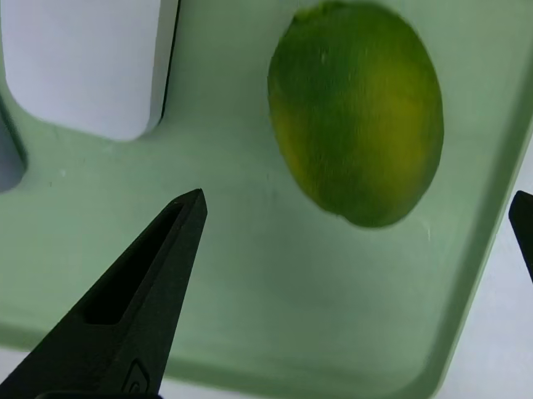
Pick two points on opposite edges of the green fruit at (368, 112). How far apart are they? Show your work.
True size ≈ 6.3 cm
Opposite edges: (269, 118), (442, 109)
Size in pixels = √((442 - 269)² + (118 - 109)²) = 173 px
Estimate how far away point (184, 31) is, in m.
0.18
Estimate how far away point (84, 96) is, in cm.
16.3
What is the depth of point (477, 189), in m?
0.20
